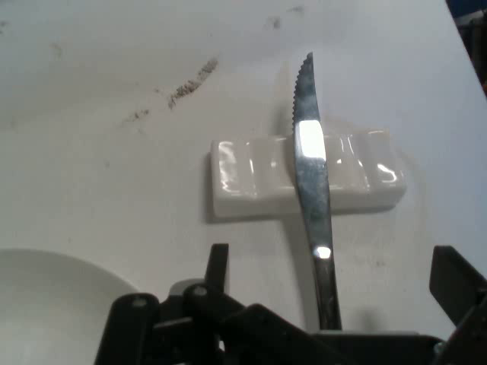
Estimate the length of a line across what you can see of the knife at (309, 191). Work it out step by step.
Actual size: about 1.7 cm
Endpoints: (297, 193), (329, 190)
Size in the image = sqrt((329 - 297)^2 + (193 - 190)^2) = 32 px
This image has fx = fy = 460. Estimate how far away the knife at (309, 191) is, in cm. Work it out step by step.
Distance from the camera = focal length * actual size / size in the image = 460 * 1.7 / 32 = 24.4 cm
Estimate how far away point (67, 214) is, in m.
0.249
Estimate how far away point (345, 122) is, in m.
0.286
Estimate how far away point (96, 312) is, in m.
0.214
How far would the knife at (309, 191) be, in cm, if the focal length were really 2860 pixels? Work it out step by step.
Distance from the camera = focal length * actual size / size in the image = 2860 * 1.7 / 32 = 151.9 cm
